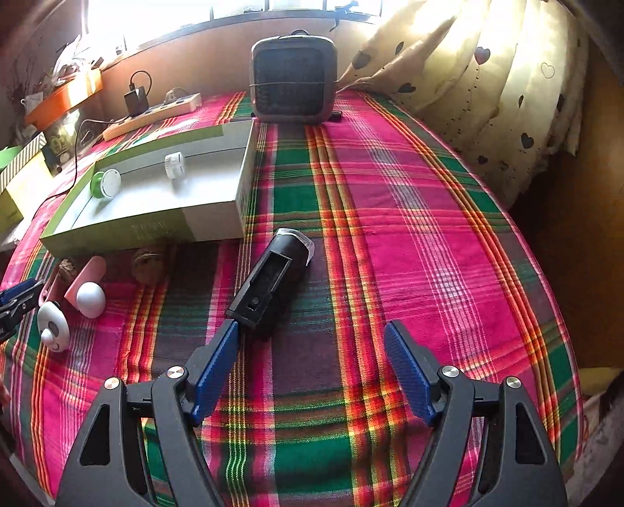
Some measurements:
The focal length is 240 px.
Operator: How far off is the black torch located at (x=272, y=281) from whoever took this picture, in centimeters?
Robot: 13.2 centimeters
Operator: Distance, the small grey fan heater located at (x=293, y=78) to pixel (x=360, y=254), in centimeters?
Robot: 24.6 centimeters
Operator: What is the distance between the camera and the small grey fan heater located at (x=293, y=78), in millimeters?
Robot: 239 millimeters
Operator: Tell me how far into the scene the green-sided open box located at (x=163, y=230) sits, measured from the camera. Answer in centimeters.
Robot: 14.8 centimeters
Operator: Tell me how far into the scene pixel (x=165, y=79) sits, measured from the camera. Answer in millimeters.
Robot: 416 millimeters
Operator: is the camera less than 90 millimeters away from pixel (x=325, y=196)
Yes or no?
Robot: no
